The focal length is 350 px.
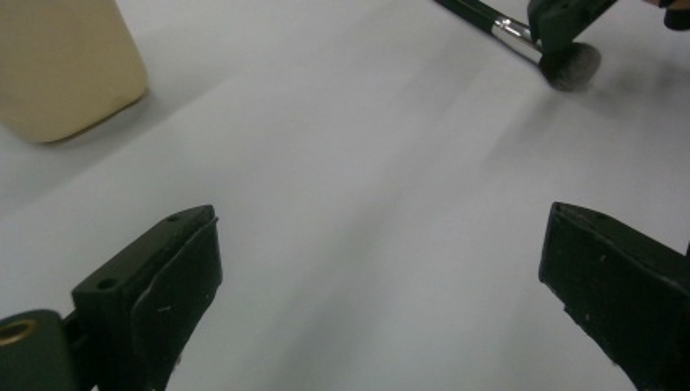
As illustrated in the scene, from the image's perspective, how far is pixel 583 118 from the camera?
256 mm

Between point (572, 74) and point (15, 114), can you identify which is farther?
point (572, 74)

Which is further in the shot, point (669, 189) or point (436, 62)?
point (436, 62)

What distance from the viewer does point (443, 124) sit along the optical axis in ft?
0.794

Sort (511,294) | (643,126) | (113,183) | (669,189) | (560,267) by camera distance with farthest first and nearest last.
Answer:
(643,126)
(669,189)
(113,183)
(511,294)
(560,267)

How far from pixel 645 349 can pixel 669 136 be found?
0.877 feet

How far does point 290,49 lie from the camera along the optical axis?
0.911ft

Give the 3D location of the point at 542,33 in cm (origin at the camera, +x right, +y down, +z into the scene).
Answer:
(10.1, -8.3, 17.9)

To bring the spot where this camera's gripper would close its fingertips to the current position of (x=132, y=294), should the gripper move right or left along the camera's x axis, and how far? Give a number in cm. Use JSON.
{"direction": "left", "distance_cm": 4.6}

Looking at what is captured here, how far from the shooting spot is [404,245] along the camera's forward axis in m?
0.189

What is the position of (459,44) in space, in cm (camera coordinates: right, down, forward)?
(9.6, -12.7, 29.7)

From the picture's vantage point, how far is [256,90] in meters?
0.249

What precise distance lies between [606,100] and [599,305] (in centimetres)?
26.2

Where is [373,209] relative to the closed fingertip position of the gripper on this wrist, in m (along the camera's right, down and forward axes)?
(0.006, 0.000, 0.087)

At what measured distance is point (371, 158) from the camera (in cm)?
22.0

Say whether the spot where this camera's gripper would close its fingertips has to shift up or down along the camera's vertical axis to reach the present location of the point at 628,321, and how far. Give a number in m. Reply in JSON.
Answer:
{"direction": "down", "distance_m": 0.017}

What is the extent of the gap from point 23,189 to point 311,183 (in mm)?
157

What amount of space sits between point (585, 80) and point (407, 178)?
6.95 inches

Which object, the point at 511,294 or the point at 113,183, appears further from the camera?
the point at 113,183

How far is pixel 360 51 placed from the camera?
28.2cm

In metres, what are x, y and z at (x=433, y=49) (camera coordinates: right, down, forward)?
(0.073, -0.120, 0.290)

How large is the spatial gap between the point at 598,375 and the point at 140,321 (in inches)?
7.45

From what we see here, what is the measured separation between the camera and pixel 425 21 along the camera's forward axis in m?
0.313

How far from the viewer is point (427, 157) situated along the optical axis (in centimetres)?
22.5

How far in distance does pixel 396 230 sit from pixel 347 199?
33 mm

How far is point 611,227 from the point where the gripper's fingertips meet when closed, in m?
0.061

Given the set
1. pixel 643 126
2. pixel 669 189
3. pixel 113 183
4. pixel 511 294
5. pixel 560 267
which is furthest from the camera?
pixel 643 126
